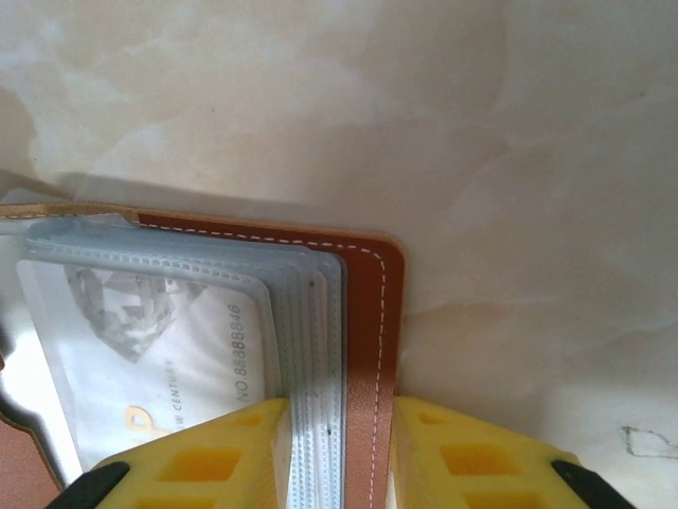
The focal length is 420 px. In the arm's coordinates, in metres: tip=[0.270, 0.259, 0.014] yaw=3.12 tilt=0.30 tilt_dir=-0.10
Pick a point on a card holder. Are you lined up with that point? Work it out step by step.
Card holder: pixel (371, 260)
Going straight down, the gripper lands at: (342, 416)
Gap right in the image ≈ 0.005 m
Gap up in the image ≈ 0.037 m
Image right, in the arm's axes = (cos(yaw), sin(yaw)) = (cos(3.12), sin(3.12)) = (-1.000, 0.022)
Image up, in the arm's axes = (-sin(yaw), cos(yaw)) = (-0.022, -1.000)
Move = gap right · image right + gap up · image up = 0.005 · (-1.000, 0.022) + 0.037 · (-0.022, -1.000) = (-0.006, -0.037) m
New position = tip + move = (0.270, 0.259) + (-0.006, -0.037) = (0.264, 0.222) m
Length of the move = √((-0.006)² + (-0.037)²) = 0.037 m
Lined up (within 0.02 m)? 0.037 ≥ 0.02, so no
